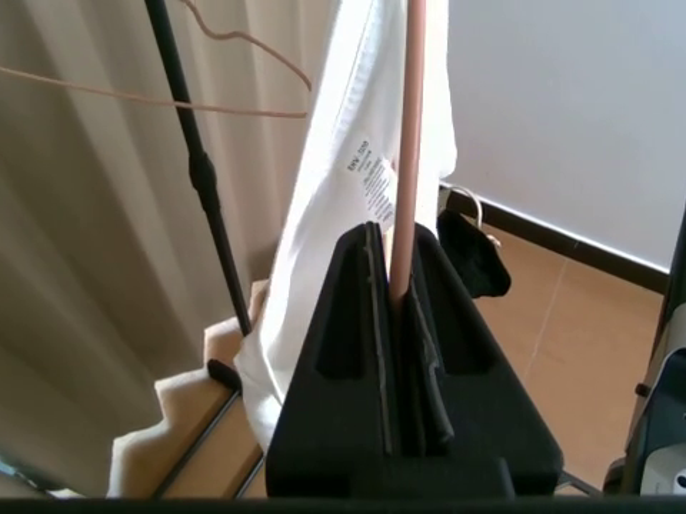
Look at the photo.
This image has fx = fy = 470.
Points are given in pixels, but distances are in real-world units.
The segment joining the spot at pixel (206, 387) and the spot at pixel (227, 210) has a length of 52 cm.
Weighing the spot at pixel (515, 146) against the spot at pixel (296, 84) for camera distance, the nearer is the spot at pixel (296, 84).
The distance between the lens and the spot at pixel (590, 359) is 136 cm.
